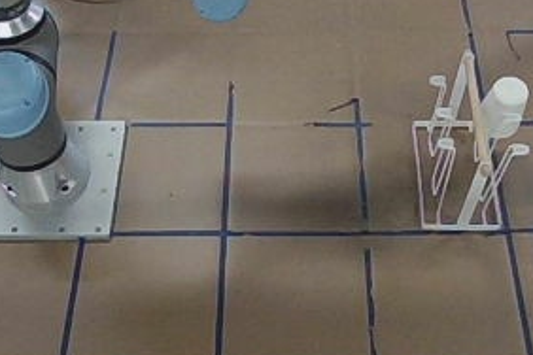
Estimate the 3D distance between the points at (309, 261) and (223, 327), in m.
0.18
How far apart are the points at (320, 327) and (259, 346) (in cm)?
9.9
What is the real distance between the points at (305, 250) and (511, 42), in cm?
63.6
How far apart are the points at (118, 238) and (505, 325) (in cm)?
64.8
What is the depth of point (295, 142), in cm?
127.3
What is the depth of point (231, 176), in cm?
124.2
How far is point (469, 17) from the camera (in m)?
1.43
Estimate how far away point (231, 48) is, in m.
1.40
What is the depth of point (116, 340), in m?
1.08
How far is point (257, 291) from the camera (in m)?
1.13
